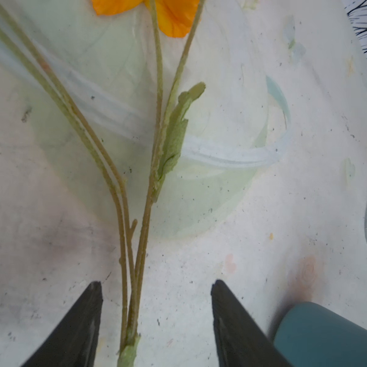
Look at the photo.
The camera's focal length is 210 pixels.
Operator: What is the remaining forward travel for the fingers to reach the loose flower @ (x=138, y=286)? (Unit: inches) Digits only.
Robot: 0.9
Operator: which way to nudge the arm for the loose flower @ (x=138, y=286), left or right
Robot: left
